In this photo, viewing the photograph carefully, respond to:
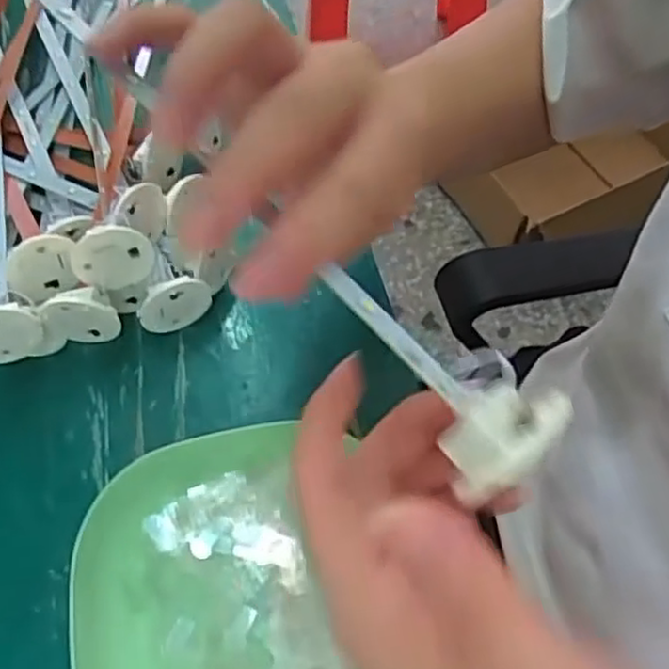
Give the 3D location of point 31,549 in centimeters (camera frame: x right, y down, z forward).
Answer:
(-14.0, 9.8, 32.3)

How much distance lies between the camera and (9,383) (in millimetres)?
357

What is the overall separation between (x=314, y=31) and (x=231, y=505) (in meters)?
1.058

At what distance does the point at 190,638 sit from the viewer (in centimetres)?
30.3

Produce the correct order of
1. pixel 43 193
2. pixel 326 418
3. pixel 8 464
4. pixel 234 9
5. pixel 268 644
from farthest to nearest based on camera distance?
pixel 43 193
pixel 8 464
pixel 268 644
pixel 326 418
pixel 234 9

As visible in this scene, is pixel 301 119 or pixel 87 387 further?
pixel 87 387

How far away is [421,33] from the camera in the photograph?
1483mm

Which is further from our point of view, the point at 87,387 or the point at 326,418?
the point at 87,387

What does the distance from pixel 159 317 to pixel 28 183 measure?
12.2 cm

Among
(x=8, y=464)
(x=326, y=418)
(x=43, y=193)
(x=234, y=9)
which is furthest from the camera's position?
(x=43, y=193)

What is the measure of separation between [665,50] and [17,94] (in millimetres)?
374

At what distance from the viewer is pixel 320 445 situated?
212mm

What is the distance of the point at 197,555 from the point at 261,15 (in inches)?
9.08

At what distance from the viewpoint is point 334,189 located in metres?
0.201

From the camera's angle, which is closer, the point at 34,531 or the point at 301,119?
the point at 301,119

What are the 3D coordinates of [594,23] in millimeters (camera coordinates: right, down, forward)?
(117, -141, 317)

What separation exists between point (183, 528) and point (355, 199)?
18.8cm

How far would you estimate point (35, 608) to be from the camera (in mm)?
312

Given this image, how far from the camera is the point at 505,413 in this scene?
191 mm

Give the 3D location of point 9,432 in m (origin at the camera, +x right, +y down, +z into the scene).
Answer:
(-0.163, 0.049, 0.345)

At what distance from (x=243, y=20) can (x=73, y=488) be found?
0.239 metres

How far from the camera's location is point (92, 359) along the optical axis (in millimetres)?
367

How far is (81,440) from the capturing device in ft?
1.134
